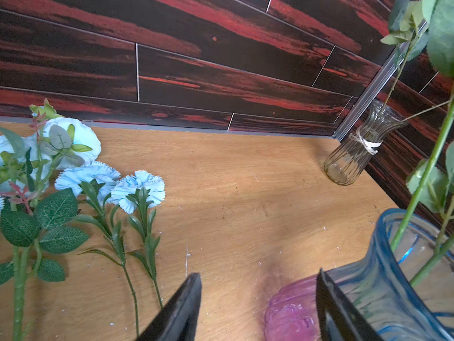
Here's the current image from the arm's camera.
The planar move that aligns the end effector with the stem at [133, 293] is 14.8 cm left and 13.9 cm down.
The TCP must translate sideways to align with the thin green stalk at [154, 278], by 12.9 cm left.
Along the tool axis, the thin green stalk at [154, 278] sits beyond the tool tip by 9.9 cm.
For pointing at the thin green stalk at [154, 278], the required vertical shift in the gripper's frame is down.
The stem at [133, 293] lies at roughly 23.2 cm from the camera.
